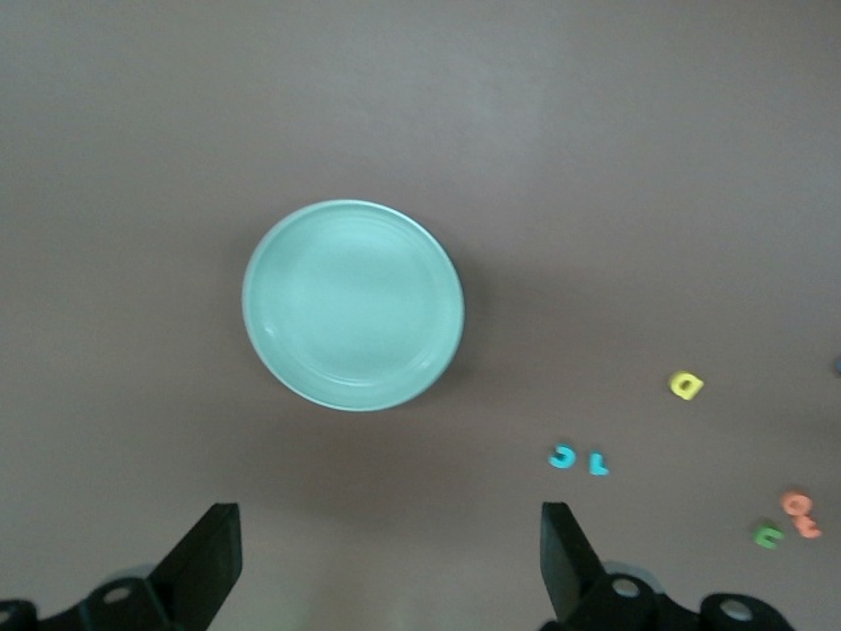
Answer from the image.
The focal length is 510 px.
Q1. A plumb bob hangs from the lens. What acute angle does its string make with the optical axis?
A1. 16°

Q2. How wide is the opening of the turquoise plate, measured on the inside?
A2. 0.189 m

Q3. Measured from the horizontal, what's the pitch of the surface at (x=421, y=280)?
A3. 6°

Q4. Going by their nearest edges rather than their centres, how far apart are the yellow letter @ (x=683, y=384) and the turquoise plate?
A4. 0.214 m

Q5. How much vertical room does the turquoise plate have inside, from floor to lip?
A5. 0.023 m

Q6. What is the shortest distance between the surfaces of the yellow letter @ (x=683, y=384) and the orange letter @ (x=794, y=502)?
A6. 0.165 m

